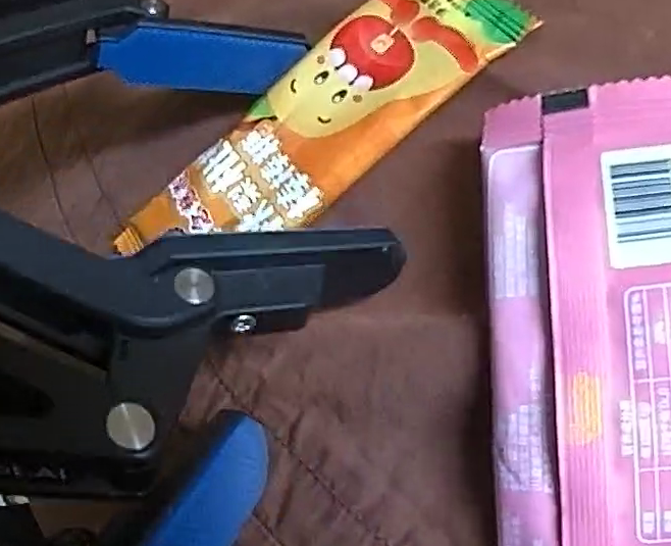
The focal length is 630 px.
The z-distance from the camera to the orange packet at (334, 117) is 150 mm.
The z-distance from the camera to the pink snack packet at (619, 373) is 97 mm.
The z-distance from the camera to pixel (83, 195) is 203 mm.
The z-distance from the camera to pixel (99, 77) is 223 mm.
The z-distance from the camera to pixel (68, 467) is 83 mm.
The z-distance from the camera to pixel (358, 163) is 145 mm.
